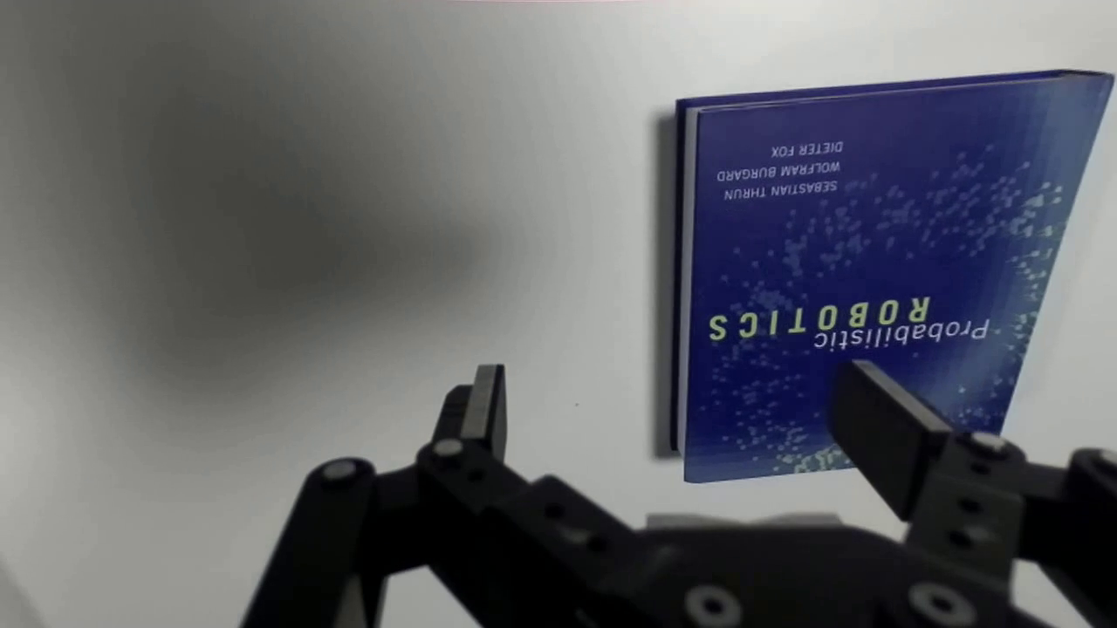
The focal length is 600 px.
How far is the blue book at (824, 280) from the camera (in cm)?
33.3
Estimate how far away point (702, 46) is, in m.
0.308
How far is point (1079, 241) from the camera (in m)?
0.367
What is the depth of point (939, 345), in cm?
35.2
